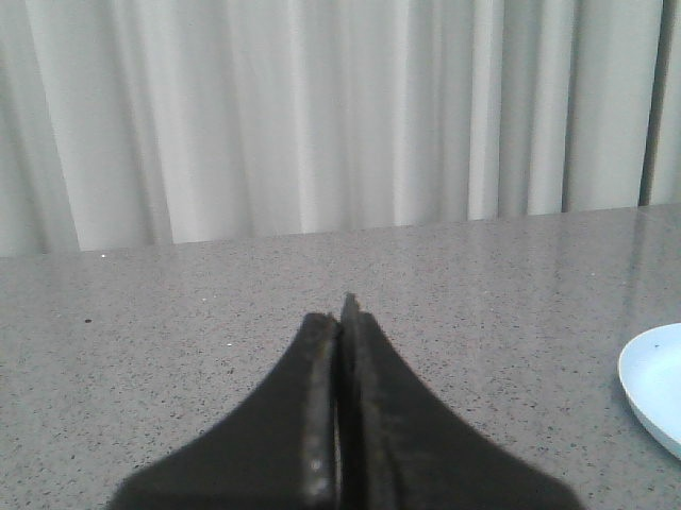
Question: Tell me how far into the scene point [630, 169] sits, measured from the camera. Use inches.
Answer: Its depth is about 29.6 inches.

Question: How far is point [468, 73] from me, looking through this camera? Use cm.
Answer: It's about 70.9 centimetres away.

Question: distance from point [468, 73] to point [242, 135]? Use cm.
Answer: Roughly 31.8 centimetres.

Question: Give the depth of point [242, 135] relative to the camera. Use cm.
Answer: Around 71.1 centimetres.

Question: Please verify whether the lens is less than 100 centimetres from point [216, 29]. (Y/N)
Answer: Y

